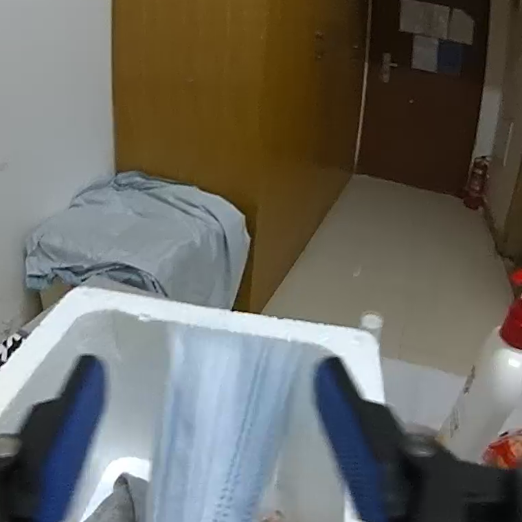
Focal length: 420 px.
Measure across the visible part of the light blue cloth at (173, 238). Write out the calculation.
Actual size ≈ 69.0 cm
Opposite edges: (37, 226), (249, 246)
Size in pixels = sqrt((249 - 37)^2 + (246 - 226)^2) = 213 px
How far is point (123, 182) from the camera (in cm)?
151.9
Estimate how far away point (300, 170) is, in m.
1.83
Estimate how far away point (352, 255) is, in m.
2.25
